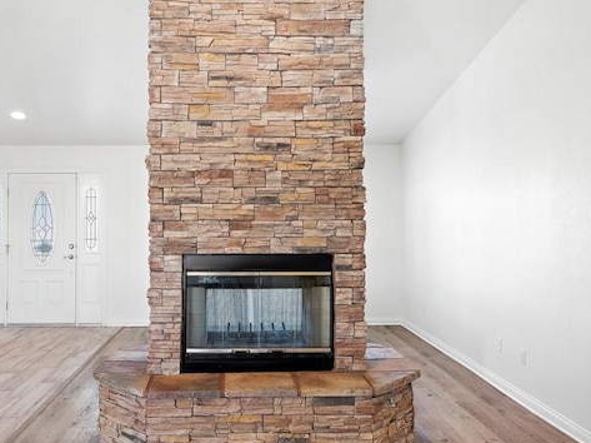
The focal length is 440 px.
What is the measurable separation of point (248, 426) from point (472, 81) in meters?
3.44

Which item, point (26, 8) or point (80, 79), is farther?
point (80, 79)

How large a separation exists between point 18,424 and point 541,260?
3544mm

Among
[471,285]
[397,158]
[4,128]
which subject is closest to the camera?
[471,285]

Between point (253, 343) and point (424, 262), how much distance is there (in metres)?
3.37

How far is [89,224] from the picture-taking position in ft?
19.1

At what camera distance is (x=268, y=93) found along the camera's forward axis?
2.52 m

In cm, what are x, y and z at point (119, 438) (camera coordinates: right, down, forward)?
(-92, 113, 219)

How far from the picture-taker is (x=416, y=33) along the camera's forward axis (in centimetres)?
366

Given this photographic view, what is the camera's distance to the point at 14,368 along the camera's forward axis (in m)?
3.74

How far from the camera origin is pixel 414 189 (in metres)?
5.73

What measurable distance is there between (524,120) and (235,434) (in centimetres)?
283

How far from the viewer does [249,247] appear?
8.05 ft

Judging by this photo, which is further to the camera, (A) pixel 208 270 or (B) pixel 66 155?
(B) pixel 66 155

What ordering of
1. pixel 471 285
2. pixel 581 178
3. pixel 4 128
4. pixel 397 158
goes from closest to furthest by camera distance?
pixel 581 178 → pixel 471 285 → pixel 4 128 → pixel 397 158

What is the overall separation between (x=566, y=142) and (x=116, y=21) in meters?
3.23

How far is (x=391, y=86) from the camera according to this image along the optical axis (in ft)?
15.0

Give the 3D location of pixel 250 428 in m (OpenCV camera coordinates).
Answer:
(-0.23, 1.03, 2.15)

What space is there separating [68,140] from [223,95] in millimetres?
4136

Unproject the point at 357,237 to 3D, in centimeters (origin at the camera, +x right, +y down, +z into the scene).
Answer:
(34, 9, 253)

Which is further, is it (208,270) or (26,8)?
(26,8)

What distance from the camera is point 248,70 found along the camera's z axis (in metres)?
2.51

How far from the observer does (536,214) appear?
10.3ft
